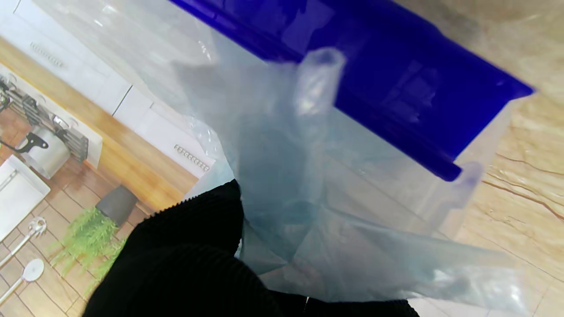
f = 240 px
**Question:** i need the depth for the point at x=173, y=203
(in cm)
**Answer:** The camera is 38.0 cm from the point at x=173, y=203.

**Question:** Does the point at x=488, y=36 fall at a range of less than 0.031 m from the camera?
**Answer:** nope

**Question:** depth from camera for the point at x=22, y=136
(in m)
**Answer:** Its depth is about 0.415 m.

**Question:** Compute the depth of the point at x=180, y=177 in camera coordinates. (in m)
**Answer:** Roughly 0.393 m.

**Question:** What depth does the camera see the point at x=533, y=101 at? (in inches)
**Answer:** About 3.1 in from the camera.

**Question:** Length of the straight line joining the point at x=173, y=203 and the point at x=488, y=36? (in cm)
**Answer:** I'd say 39.5 cm.

